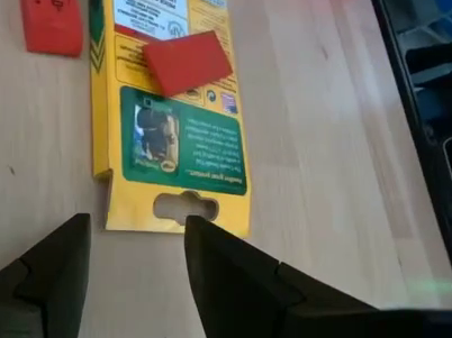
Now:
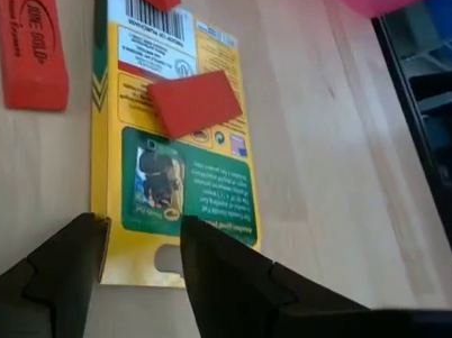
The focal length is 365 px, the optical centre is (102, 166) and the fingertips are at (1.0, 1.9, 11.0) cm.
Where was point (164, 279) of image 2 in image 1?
[162, 225]
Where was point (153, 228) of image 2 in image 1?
[152, 179]
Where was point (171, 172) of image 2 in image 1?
[166, 128]
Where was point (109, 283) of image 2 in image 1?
[112, 229]
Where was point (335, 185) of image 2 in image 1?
[324, 141]
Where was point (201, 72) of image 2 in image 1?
[193, 33]
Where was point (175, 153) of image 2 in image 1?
[170, 110]
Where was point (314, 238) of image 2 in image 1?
[302, 185]
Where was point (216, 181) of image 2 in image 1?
[208, 136]
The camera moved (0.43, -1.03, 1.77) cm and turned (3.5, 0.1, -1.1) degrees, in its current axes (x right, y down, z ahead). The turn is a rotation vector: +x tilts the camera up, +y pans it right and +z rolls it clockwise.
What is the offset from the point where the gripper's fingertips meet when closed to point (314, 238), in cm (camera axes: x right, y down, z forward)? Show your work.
Match in image 1: (302, 185)
Lens distortion: small
Without the rotation = (302, 185) rotated by (-3.5, -0.1, 1.1) degrees = (302, 211)
Disparity in y = 211 - 238 = -27 px
Pixels from centre = 211 - 166 = 45 px
Depth = (focal length · move down - pixels from centre · move ahead) / disparity = (365 · (-1.03) - 45 · 1.77) / (-27) = (-375.95 - 79.65) / (-27) = -455.6 / (-27) = 16.9 cm
Right of the camera = (x - centre x) · depth / focal length = (314 - 102) · 16.9 / 365 = 9.8 cm
Down from the camera = (y - centre y) · depth / focal length = (238 - 166) · 16.9 / 365 = 3.3 cm
From the fingertips = (right, down, depth) - fingertips = (9.8, 3.3, 16.9) - (1.0, 1.9, 11.0) = (8.8, 1.4, 5.9) cm
Between the fingers? no
